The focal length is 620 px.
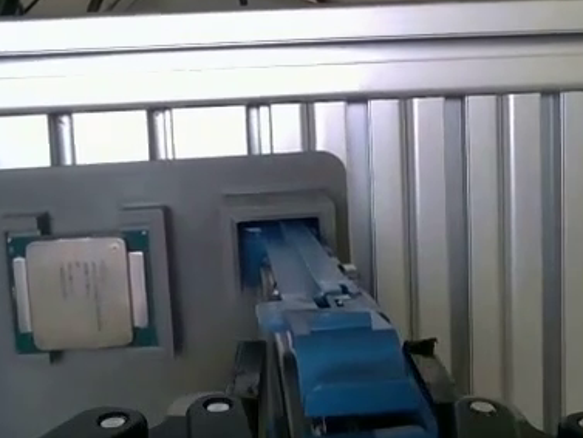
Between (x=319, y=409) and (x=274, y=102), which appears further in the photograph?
(x=274, y=102)

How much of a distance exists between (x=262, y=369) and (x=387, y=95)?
148mm

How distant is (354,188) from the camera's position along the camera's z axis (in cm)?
25.6

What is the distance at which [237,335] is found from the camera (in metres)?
0.246

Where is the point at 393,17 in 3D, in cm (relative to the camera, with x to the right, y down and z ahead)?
(4.3, -8.4, 25.1)

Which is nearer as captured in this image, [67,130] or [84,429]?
[84,429]

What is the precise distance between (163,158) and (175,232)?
3.2 cm

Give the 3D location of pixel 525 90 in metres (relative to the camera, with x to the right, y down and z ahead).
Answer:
(0.100, -0.055, 0.260)

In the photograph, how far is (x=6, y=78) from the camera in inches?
9.46

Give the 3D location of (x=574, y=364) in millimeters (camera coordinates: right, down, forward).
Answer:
(124, 63, 272)

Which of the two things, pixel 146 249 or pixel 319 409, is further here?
pixel 146 249

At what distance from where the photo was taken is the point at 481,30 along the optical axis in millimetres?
255

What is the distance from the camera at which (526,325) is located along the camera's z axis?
26.9 cm

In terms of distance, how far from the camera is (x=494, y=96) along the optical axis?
0.260 m

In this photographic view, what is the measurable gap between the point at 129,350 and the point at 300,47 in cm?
14.1

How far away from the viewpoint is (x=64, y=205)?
0.240 metres

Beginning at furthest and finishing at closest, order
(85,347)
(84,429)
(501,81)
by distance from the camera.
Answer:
(501,81) → (85,347) → (84,429)

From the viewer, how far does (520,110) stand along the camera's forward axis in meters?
0.261

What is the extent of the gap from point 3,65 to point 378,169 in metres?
0.158

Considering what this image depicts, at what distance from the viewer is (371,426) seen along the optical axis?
0.374 feet

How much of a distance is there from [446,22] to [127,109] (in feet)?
0.451

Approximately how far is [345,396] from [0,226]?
0.175 metres

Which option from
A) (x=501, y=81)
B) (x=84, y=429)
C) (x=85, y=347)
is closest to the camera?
(x=84, y=429)
